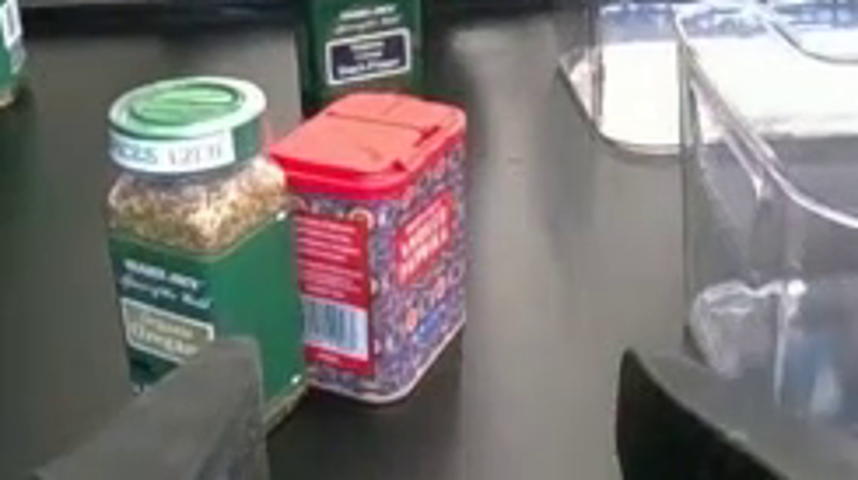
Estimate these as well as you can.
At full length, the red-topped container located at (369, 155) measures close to 10.3 centimetres.
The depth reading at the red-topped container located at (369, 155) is 35.5 centimetres.
